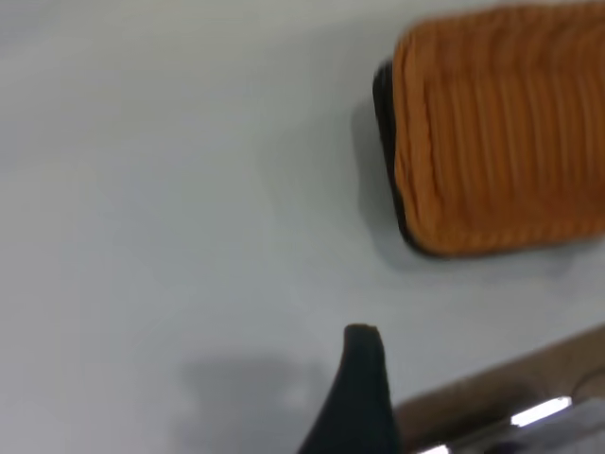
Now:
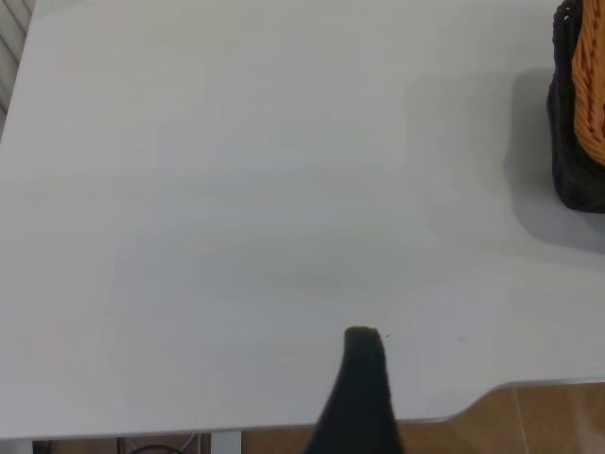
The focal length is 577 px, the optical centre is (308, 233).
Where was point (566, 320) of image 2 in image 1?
[430, 343]
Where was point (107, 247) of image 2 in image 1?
[25, 407]
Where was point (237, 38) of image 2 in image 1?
[68, 141]
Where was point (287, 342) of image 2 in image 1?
[216, 440]
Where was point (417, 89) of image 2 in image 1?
[261, 153]
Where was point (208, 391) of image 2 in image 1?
out of view
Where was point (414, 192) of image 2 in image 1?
[285, 263]
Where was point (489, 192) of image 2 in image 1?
[348, 244]
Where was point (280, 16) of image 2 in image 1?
[104, 102]
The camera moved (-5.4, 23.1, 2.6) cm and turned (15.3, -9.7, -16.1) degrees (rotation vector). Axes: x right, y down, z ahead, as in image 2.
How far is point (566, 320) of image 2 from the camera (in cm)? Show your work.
In image 1: (430, 343)
Lens distortion: small
Corrected for the turn = (430, 343) rotated by (-15.3, 9.7, 16.1) degrees = (489, 575)
Shift in y = 575 - 320 = 255 px
Pixels from centre = 575 - 233 = 342 px
Depth = (focal length * move down - pixels from centre * move ahead) / shift = (577 * 23.1 - 342 * 2.6) / 255 = (13328.7 - 889.2) / 255 = 12439.5 / 255 = 48.8 cm
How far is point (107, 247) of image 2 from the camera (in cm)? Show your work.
In image 1: (25, 407)
Lens distortion: small
Corrected for the turn = (25, 407) rotated by (-15.3, 9.7, 16.1) degrees = (57, 492)
Shift in y = 492 - 247 = 245 px
Pixels from centre = 492 - 233 = 259 px
Depth = (focal length * move down - pixels from centre * move ahead) / shift = (577 * 23.1 - 259 * 2.6) / 245 = (13328.7 - 673.4) / 245 = 12655.3 / 245 = 51.7 cm
